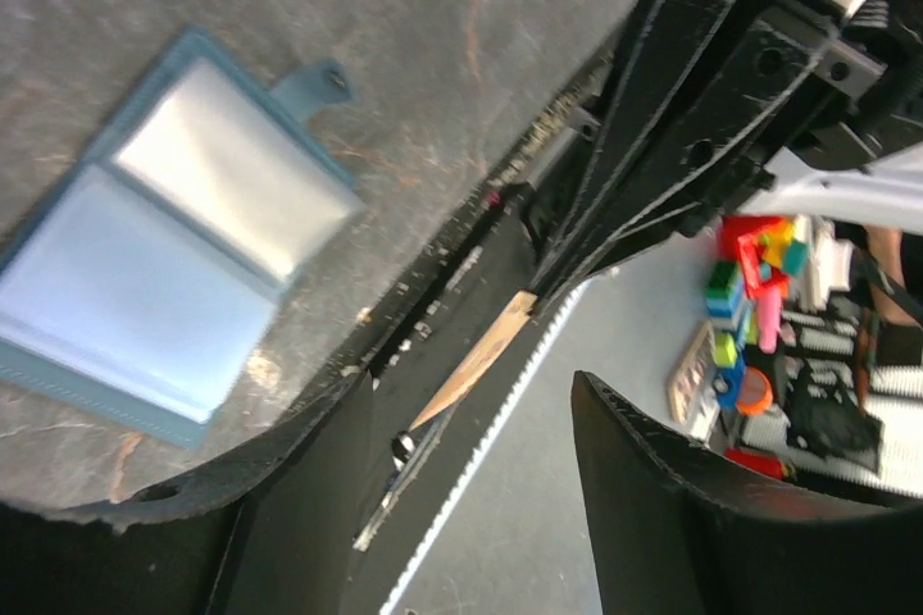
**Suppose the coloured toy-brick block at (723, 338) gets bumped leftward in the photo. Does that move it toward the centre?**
yes

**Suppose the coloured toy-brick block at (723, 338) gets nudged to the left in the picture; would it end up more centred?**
yes

